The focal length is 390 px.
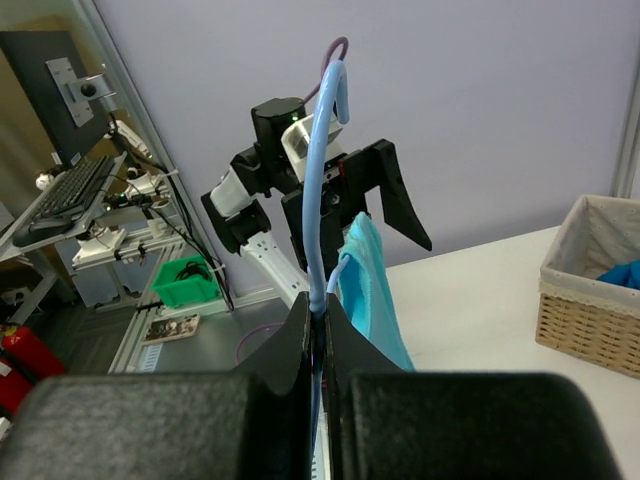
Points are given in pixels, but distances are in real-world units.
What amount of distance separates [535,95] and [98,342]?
2.544 meters

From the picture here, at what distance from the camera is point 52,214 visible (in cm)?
75.7

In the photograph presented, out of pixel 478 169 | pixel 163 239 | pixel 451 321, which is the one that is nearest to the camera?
pixel 451 321

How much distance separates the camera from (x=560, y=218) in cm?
100.0

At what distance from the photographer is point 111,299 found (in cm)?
267.7

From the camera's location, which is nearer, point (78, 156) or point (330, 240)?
point (330, 240)

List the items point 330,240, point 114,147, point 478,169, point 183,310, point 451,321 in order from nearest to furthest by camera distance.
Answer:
point 330,240 < point 451,321 < point 478,169 < point 183,310 < point 114,147

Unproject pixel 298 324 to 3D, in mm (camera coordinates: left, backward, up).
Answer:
(7, -105, -21)

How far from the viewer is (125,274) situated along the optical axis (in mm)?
2562

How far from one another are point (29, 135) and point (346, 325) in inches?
102.95

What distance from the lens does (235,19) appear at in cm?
70.3

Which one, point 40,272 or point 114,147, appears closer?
point 114,147

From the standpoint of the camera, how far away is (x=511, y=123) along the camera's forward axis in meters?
0.850

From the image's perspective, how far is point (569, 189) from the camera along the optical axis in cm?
95.5

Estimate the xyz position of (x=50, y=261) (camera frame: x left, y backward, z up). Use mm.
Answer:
(1837, -2601, -116)

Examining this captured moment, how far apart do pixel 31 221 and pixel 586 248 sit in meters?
1.090

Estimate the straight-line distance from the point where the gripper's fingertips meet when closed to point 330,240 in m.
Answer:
0.279

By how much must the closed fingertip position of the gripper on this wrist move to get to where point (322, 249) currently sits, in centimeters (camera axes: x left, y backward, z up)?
(0.0, -25.1, 1.4)

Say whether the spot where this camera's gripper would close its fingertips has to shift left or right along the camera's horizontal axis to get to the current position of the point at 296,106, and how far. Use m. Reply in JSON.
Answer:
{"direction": "left", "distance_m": 0.028}

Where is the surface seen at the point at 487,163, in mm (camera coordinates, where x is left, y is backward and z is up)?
(-377, -899, 186)

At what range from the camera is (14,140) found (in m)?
2.099

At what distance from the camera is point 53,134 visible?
618 millimetres

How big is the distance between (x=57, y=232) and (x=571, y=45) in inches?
41.79

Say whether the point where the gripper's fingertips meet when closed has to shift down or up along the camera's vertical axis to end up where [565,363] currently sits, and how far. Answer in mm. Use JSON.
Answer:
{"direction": "down", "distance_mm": 186}

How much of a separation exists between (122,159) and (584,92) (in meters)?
1.117

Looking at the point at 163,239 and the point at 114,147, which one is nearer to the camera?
the point at 163,239

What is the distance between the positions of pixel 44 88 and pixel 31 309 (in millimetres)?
2274
